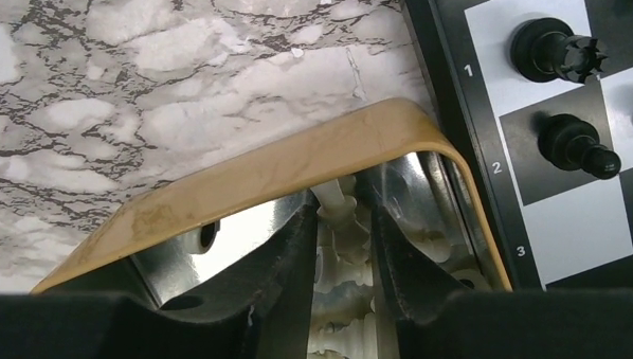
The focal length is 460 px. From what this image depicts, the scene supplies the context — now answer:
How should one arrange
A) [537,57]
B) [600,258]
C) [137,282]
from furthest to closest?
[137,282], [600,258], [537,57]

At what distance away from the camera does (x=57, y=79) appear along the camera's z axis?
0.15 metres

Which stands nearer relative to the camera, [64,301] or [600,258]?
[64,301]

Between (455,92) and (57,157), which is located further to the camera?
(57,157)

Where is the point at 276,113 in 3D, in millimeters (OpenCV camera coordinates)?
(-12, -21, 150)

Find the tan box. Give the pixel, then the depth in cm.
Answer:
[283, 171], 12.0 cm

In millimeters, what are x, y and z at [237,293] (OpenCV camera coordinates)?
(-13, 19, 80)

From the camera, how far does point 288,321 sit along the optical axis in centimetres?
10.1

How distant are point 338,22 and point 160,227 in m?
0.08

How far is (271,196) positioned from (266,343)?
0.121 feet

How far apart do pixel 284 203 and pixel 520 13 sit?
0.311 feet

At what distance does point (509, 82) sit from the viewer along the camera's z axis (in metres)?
0.13

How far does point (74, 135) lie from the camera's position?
0.16m

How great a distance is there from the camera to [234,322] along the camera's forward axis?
0.200 ft

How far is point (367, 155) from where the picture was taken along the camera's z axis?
104 millimetres

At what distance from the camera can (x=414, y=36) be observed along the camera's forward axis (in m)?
0.13

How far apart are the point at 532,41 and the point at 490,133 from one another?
29 millimetres

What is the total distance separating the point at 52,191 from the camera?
6.44 inches
